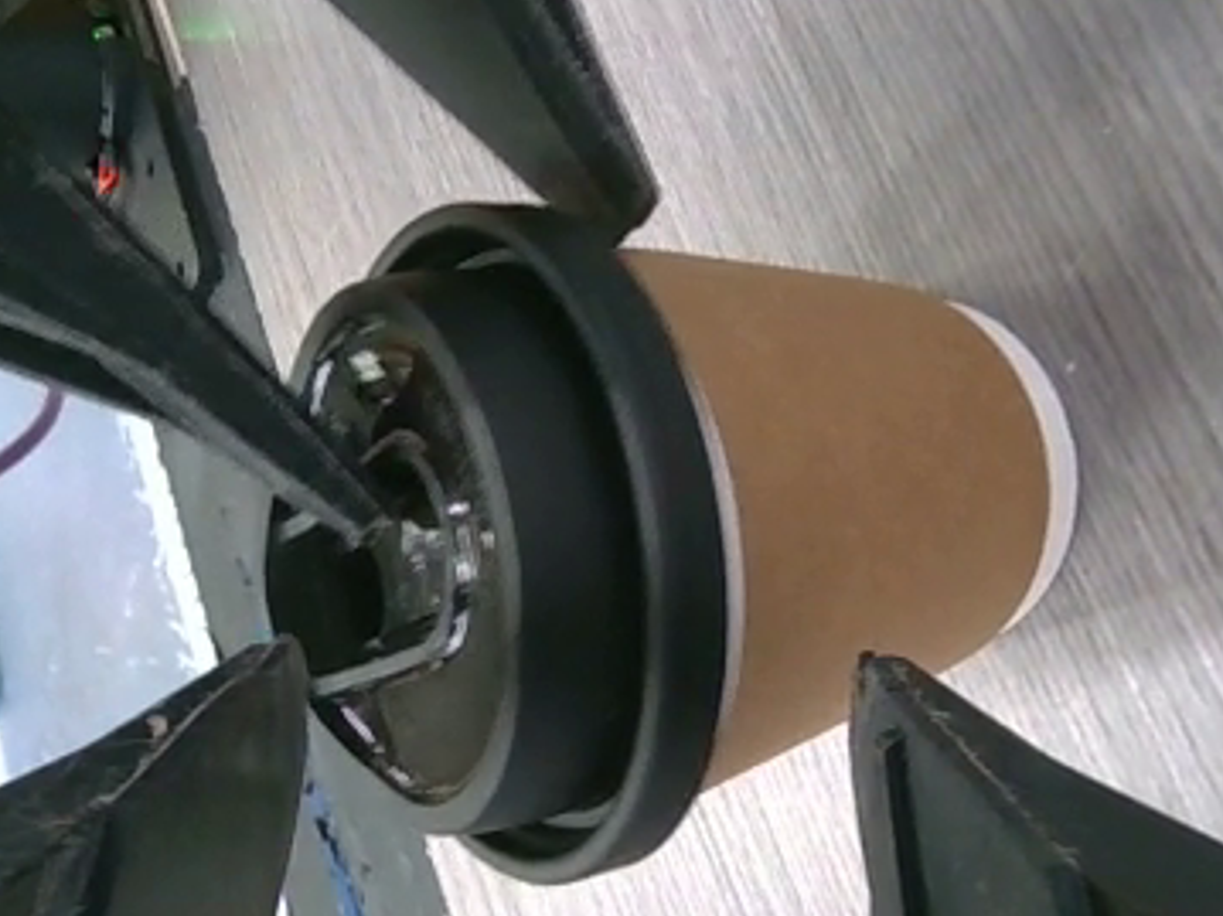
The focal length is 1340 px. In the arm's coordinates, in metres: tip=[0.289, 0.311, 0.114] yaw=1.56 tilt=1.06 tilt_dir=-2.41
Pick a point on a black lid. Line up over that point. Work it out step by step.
Black lid: pixel (516, 655)
Spot straight below the gripper: (569, 680)
Error right in the image ~ 0.002 m
Error up in the image ~ 0.005 m
Image right, in the arm's axes = (cos(yaw), sin(yaw)) = (cos(1.56), sin(1.56)) = (0.011, 1.000)
Image up, in the arm's axes = (-sin(yaw), cos(yaw)) = (-1.000, 0.011)
Move = error right * image right + error up * image up = 0.002 * (0.011, 1.000) + 0.005 * (-1.000, 0.011) = (-0.005, 0.002) m
Target = tip + move = (0.289, 0.311) + (-0.005, 0.002) = (0.284, 0.313) m
Length of the move = sqrt((-0.005)**2 + 0.002**2) = 0.005 m
Lined up before the move (within 0.02 m)? 0.005 < 0.02, so yes
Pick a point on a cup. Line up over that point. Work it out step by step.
Cup: pixel (683, 485)
Spot straight below the gripper: (569, 680)
Error right in the image ~ 0.010 m
Error up in the image ~ 0.023 m
Image right, in the arm's axes = (cos(yaw), sin(yaw)) = (cos(1.56), sin(1.56)) = (0.011, 1.000)
Image up, in the arm's axes = (-sin(yaw), cos(yaw)) = (-1.000, 0.011)
Move = error right * image right + error up * image up = 0.010 * (0.011, 1.000) + 0.023 * (-1.000, 0.011) = (-0.023, 0.010) m
Target = tip + move = (0.289, 0.311) + (-0.023, 0.010) = (0.266, 0.321) m
Length of the move = sqrt((-0.023)**2 + 0.010**2) = 0.025 m
Lined up before the move (within 0.02 m)? 0.025 >= 0.02, so no
